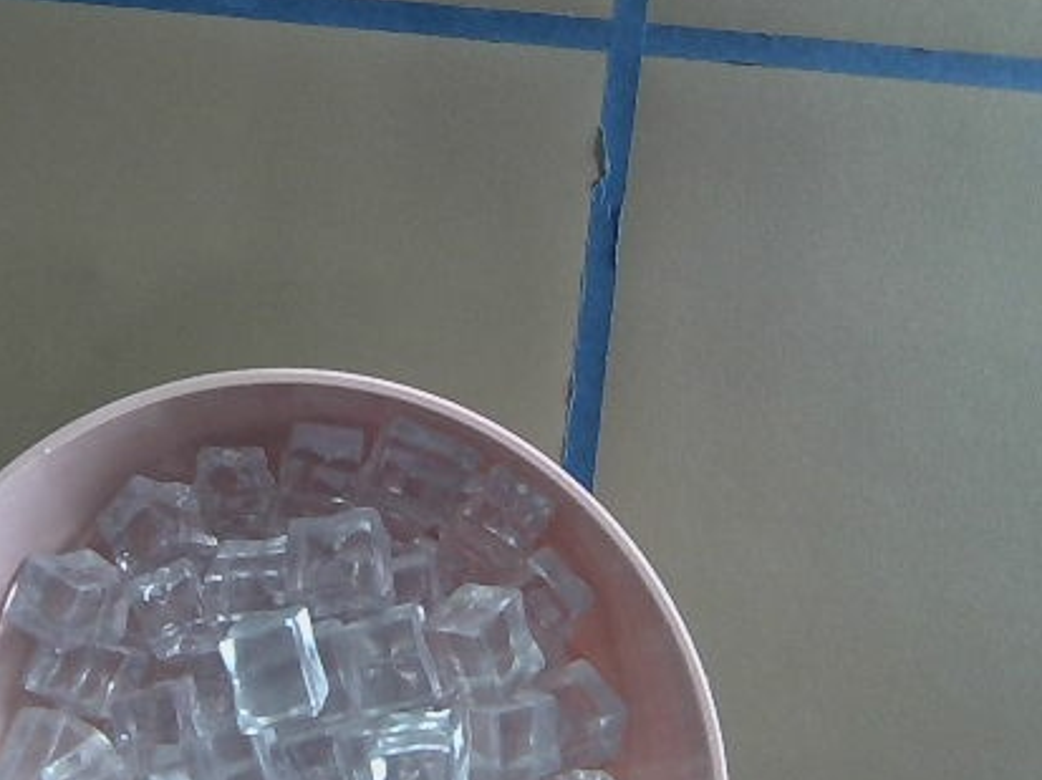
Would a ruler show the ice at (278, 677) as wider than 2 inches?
Nope
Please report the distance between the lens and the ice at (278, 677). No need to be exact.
Roughly 11 inches
